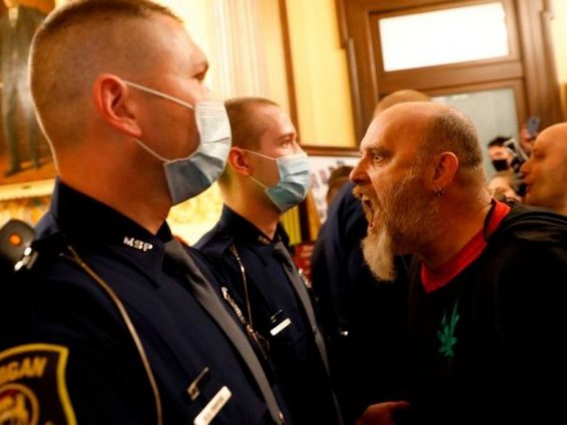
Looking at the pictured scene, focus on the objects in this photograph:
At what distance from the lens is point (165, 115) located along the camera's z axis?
1.41m

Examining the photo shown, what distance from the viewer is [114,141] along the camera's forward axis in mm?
1329

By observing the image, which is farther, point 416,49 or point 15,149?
point 416,49

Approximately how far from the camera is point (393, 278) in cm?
229

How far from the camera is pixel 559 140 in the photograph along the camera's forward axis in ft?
9.85

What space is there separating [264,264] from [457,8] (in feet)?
19.4

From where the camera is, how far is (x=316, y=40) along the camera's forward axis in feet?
24.5

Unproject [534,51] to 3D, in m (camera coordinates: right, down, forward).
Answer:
(2.59, -1.66, 7.19)

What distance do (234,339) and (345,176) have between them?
3.22m

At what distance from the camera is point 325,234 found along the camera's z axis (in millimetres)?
3085

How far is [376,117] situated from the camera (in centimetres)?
227

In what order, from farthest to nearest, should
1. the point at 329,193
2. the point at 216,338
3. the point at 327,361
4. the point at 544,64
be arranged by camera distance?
the point at 544,64
the point at 329,193
the point at 327,361
the point at 216,338

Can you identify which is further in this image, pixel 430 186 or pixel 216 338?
pixel 430 186

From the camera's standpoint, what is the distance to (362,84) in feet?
24.2

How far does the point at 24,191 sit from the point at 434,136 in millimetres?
4122

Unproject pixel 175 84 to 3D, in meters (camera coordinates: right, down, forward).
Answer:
(-0.22, -0.26, 1.42)

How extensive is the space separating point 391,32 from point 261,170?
17.7ft

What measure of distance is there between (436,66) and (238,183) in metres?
5.34

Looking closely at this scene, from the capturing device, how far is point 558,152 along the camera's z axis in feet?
9.80

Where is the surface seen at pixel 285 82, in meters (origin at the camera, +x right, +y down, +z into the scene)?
(0.02, -1.29, 6.88)

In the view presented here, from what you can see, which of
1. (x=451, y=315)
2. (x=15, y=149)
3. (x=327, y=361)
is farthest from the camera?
(x=15, y=149)

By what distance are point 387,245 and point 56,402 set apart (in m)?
1.33

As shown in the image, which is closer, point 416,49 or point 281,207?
point 281,207
